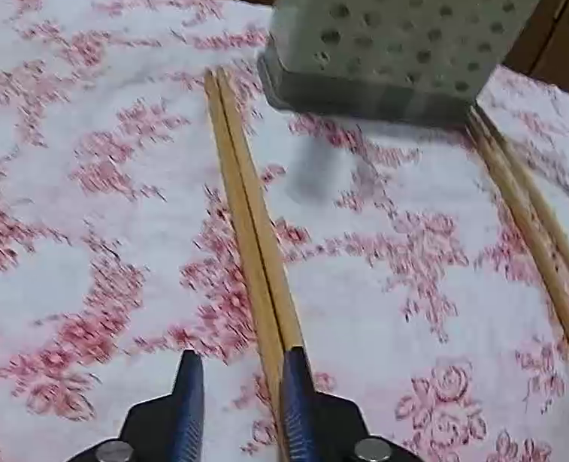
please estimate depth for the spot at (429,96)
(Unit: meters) Approx. 0.25 meters.
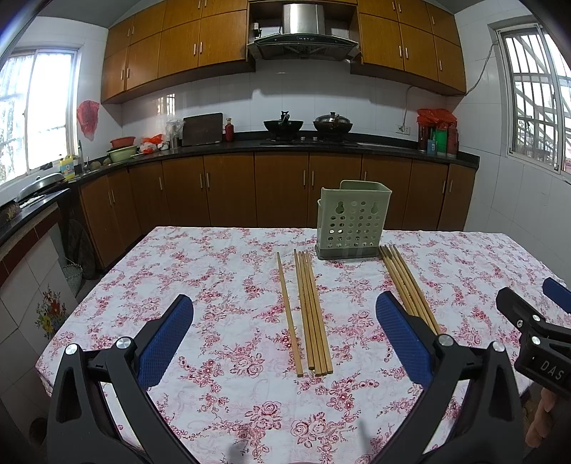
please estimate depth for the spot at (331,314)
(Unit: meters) Approx. 0.29 meters.
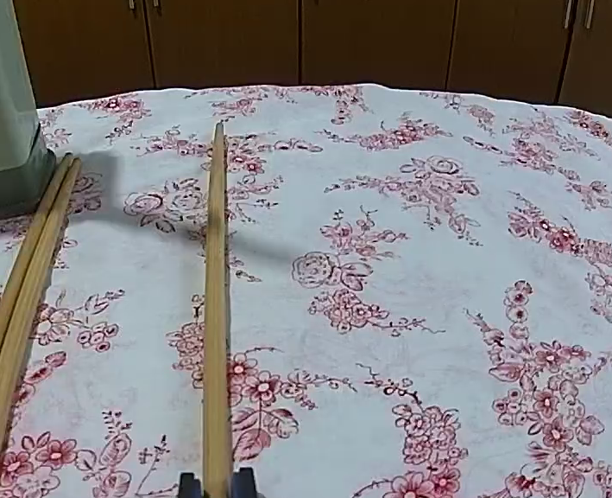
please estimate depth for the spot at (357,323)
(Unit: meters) Approx. 0.17 meters.
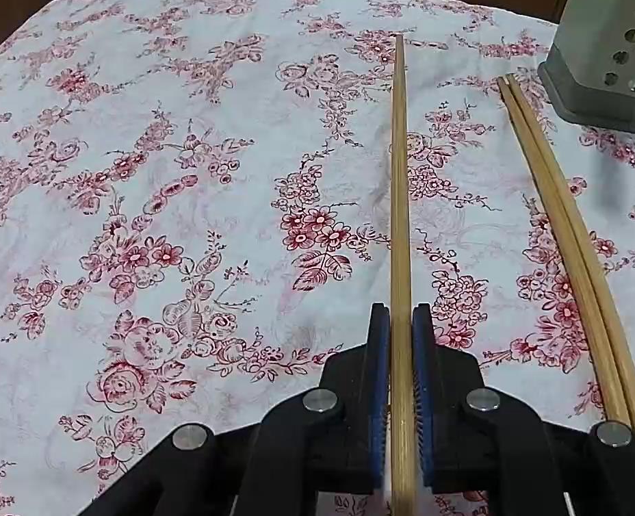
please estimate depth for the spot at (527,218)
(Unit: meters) Approx. 0.15 meters.
